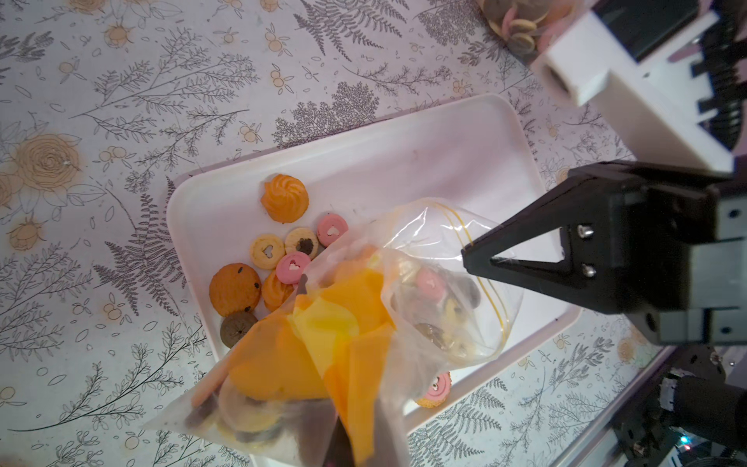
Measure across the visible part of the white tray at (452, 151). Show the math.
True size ~ 38.7 cm
Edge pixels: (186, 277), (517, 117)
Size in pixels = sqrt((517 - 186)**2 + (277 - 117)**2) = 368 px
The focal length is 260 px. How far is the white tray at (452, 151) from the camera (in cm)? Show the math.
Distance from the camera = focal length * true size / size in pixels = 260 * 38.7 / 368 = 27.3 cm
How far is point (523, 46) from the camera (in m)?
0.32
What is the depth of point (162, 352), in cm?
21.2
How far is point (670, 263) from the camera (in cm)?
10.9
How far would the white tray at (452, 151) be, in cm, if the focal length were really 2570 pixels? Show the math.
Distance from the camera = focal length * true size / size in pixels = 2570 * 38.7 / 368 = 270.3 cm
